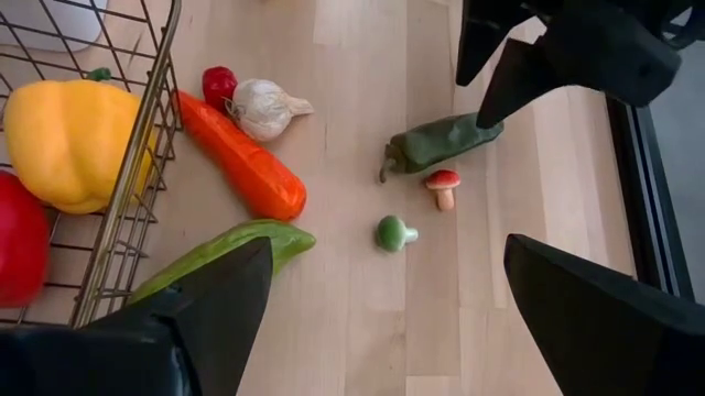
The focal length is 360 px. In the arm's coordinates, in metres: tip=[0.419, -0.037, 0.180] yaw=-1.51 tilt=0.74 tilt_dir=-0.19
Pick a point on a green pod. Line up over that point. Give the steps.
Green pod: at (283, 239)
Going straight down, the gripper lands at: (312, 300)
Error right in the picture ≈ -0.026 m
Error up in the picture ≈ 0.039 m
Picture right, in the arm's axes = (cos(yaw), sin(yaw)) = (cos(-1.51), sin(-1.51)) = (0.061, -0.998)
Picture up, in the arm's axes = (-sin(yaw), cos(yaw)) = (0.998, 0.061)
Move = error right × picture right + error up × picture up = -0.026 × (0.061, -0.998) + 0.039 × (0.998, 0.061) = (0.037, 0.028) m
New position = tip + move = (0.419, -0.037) + (0.037, 0.028) = (0.456, -0.009) m
Distance to move = √(0.037² + 0.028²) = 0.046 m
Already lined up (within 0.02 m)? 0.046 ≥ 0.02, so no
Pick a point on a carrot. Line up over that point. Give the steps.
Carrot: at (243, 160)
Going straight down, the gripper lands at: (312, 300)
Error right in the picture ≈ -0.058 m
Error up in the picture ≈ 0.097 m
Picture right, in the arm's axes = (cos(yaw), sin(yaw)) = (cos(-1.51), sin(-1.51)) = (0.061, -0.998)
Picture up, in the arm's axes = (-sin(yaw), cos(yaw)) = (0.998, 0.061)
Move = error right × picture right + error up × picture up = -0.058 × (0.061, -0.998) + 0.097 × (0.998, 0.061) = (0.093, 0.064) m
New position = tip + move = (0.419, -0.037) + (0.093, 0.064) = (0.512, 0.027) m
Distance to move = √(0.093² + 0.064²) = 0.113 m
Already lined up (within 0.02 m)? 0.113 ≥ 0.02, so no
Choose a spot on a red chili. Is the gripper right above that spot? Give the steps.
Red chili: at (218, 81)
Going straight down, the gripper lands at: (312, 300)
Error right in the picture ≈ -0.085 m
Error up in the picture ≈ 0.163 m
Picture right, in the arm's axes = (cos(yaw), sin(yaw)) = (cos(-1.51), sin(-1.51)) = (0.061, -0.998)
Picture up, in the arm's axes = (-sin(yaw), cos(yaw)) = (0.998, 0.061)
Move = error right × picture right + error up × picture up = -0.085 × (0.061, -0.998) + 0.163 × (0.998, 0.061) = (0.157, 0.095) m
New position = tip + move = (0.419, -0.037) + (0.157, 0.095) = (0.576, 0.058) m
Distance to move = √(0.157² + 0.095²) = 0.184 m
Lined up (within 0.02 m)? 0.184 ≥ 0.02, so no
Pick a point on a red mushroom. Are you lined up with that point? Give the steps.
Red mushroom: at (443, 186)
Going straight down, the gripper lands at: (312, 300)
Error right in the picture ≈ 0.107 m
Error up in the picture ≈ 0.096 m
Picture right, in the arm's axes = (cos(yaw), sin(yaw)) = (cos(-1.51), sin(-1.51)) = (0.061, -0.998)
Picture up, in the arm's axes = (-sin(yaw), cos(yaw)) = (0.998, 0.061)
Move = error right × picture right + error up × picture up = 0.107 × (0.061, -0.998) + 0.096 × (0.998, 0.061) = (0.102, -0.101) m
New position = tip + move = (0.419, -0.037) + (0.102, -0.101) = (0.521, -0.138) m
Distance to move = √(0.102² + (-0.101)²) = 0.144 m
Lined up (within 0.02 m)? 0.144 ≥ 0.02, so no
